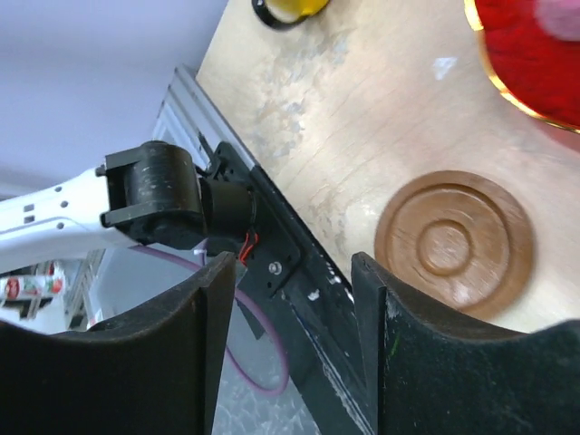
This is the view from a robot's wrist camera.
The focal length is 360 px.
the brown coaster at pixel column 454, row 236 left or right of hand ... right
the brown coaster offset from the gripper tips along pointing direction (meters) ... 0.067
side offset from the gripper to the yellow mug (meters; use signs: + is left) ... 0.013
